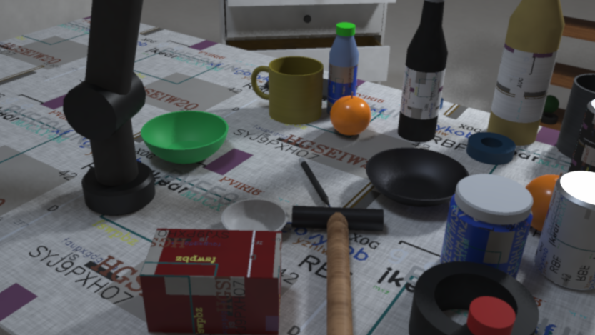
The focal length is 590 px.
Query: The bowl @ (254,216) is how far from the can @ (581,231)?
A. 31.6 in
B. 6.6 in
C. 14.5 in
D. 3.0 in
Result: C
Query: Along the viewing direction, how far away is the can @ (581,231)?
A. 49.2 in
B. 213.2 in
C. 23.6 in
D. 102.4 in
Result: C
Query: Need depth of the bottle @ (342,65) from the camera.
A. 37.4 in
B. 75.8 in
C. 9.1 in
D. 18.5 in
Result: A
